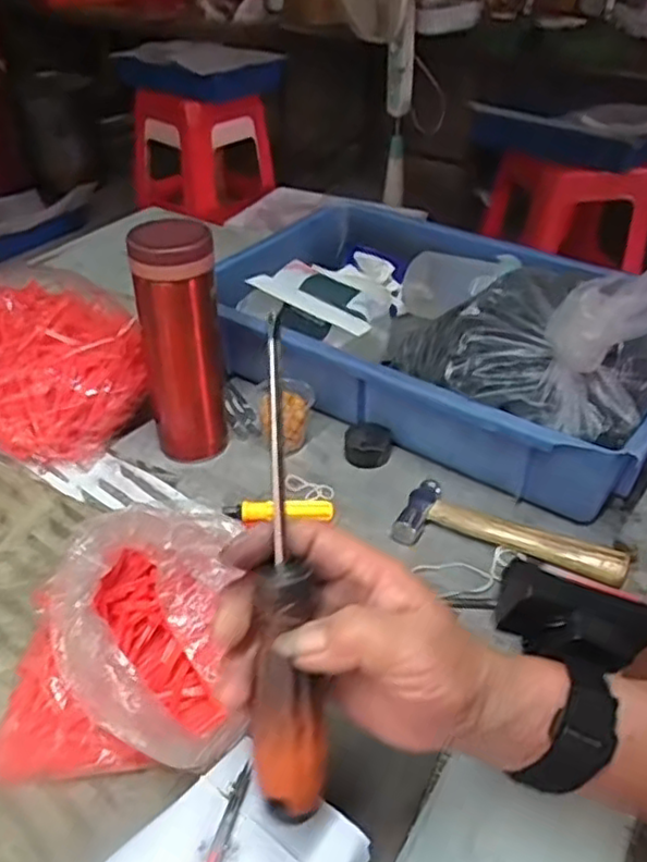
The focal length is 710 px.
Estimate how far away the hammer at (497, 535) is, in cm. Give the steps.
Edge pixels: (401, 510), (632, 556)
Real span parallel to the image plane: about 16.9 cm
Apparent span = sqrt((632 - 401)^2 + (556 - 510)^2) = 236 px
Distance from the camera = focal length * real span / apparent span = 710 * 16.9 / 236 = 50.8 cm
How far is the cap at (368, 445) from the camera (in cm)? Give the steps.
Edge pixels: (343, 445), (394, 445)
Real span parallel to the image plane: about 4.2 cm
Apparent span = 394 - 343 = 51 px
Distance from the camera = focal length * real span / apparent span = 710 * 4.2 / 51 = 58.5 cm
